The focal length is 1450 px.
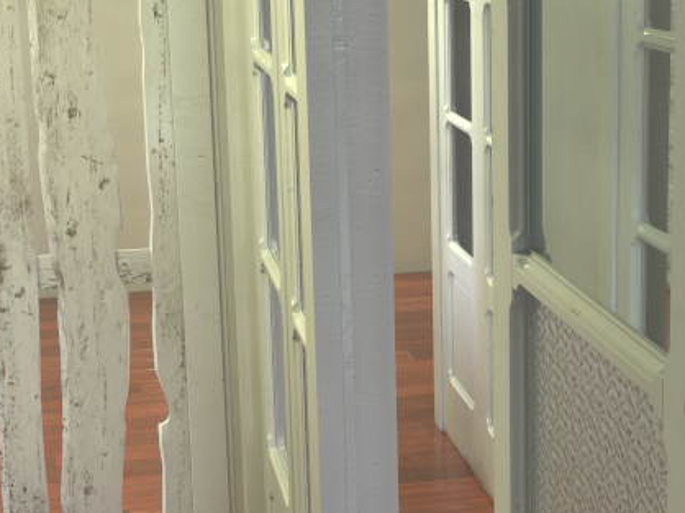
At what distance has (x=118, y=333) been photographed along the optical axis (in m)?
3.79

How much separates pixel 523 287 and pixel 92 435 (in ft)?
8.75

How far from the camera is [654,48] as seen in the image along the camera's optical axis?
1.02 metres

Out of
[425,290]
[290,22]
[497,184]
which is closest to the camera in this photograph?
[497,184]

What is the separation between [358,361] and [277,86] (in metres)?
0.73

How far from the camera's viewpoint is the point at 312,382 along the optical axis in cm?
218

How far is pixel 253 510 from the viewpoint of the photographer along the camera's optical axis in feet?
11.4

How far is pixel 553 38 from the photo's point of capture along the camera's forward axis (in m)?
1.24

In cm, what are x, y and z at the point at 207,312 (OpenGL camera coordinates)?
(-35, -14, -377)

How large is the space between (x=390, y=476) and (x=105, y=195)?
1.72 m

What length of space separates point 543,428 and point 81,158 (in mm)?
2491

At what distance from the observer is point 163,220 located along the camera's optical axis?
3740 millimetres

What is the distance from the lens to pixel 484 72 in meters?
4.50

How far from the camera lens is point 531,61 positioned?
1.31 meters

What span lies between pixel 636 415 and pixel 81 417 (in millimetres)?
2878

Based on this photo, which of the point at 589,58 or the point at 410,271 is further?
the point at 410,271

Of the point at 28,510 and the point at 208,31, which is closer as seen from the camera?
the point at 208,31

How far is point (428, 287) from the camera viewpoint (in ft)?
24.0

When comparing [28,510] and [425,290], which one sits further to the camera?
[425,290]

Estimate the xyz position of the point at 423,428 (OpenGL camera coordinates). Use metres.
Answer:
(0.30, -0.63, -5.42)

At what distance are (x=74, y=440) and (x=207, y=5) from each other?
1.20 meters

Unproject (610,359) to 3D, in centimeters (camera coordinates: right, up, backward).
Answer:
(20, -8, -112)

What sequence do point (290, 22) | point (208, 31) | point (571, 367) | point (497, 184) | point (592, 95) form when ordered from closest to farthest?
point (592, 95) < point (571, 367) < point (497, 184) < point (290, 22) < point (208, 31)
